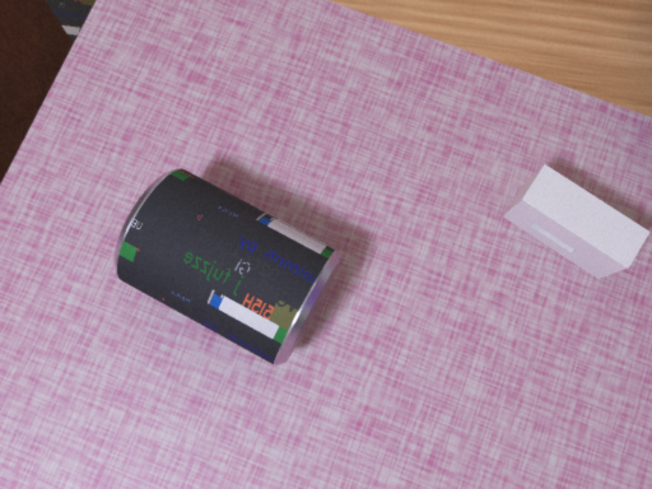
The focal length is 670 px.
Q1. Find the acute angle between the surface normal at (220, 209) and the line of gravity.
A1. 36 degrees

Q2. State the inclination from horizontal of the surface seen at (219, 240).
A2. 9 degrees

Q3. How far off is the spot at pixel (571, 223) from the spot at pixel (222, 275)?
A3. 0.206m

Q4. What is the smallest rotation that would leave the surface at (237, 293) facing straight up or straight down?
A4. 23 degrees

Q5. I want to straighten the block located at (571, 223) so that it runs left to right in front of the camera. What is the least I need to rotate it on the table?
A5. 35 degrees

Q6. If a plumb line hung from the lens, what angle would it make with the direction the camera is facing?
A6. 13 degrees

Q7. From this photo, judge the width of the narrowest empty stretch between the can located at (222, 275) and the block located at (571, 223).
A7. 0.115m

